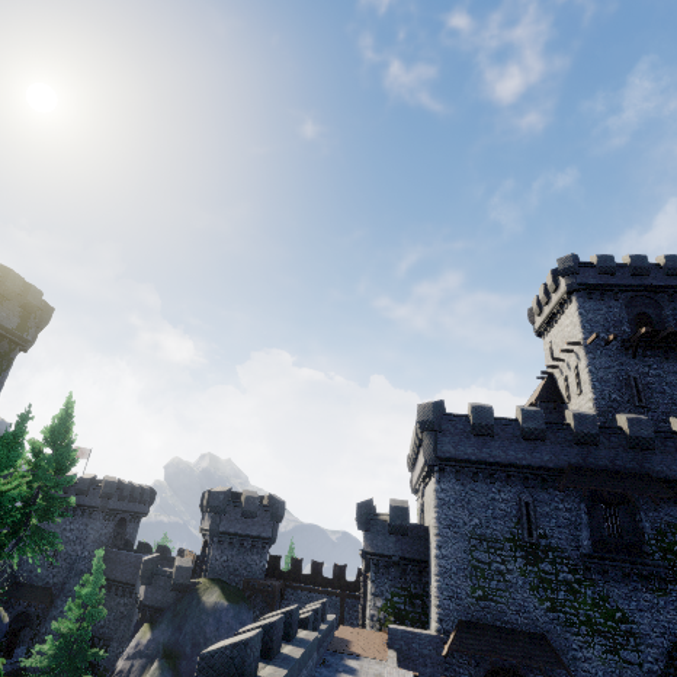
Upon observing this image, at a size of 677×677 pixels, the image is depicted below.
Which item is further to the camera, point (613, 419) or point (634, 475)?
point (613, 419)

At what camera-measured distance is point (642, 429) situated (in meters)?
30.4

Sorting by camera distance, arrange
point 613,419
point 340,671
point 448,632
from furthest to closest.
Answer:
point 613,419, point 448,632, point 340,671

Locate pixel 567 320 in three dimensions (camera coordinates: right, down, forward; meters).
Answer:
(19.83, -1.95, 42.78)

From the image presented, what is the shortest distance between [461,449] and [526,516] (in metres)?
4.97

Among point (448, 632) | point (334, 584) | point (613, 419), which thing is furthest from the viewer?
point (334, 584)

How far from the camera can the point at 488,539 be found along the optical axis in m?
29.7

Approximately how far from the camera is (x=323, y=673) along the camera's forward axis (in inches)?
833

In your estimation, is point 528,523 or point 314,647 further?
point 528,523

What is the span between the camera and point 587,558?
28629 mm

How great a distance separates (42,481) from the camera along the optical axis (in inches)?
1139

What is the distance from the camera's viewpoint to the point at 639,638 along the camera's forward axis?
90.3ft

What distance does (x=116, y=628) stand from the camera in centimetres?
4790

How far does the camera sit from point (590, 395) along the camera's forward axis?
38.1 meters

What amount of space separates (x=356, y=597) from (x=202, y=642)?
42.9ft

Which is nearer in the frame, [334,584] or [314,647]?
[314,647]

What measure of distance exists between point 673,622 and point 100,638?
48.4 m

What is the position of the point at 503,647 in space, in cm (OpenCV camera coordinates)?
(846, 1599, 2733)

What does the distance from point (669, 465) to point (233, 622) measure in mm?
31446

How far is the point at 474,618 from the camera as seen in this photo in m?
28.4

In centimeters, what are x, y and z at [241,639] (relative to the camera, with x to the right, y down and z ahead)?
(-246, 729, 1214)

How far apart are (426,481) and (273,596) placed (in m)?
16.2

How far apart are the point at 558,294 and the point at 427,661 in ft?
100
